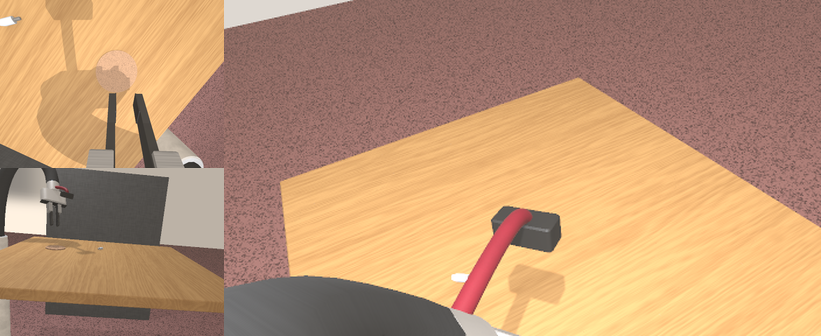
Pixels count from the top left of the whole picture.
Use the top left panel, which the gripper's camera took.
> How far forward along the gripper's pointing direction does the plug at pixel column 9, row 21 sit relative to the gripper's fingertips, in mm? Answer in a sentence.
Measured along the approach axis, the fingertips are short of the plug at pixel column 9, row 21 by 109 mm.
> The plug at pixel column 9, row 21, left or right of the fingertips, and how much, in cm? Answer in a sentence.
The left/right gap between the gripper fingers and the plug at pixel column 9, row 21 measures 19.2 cm left.
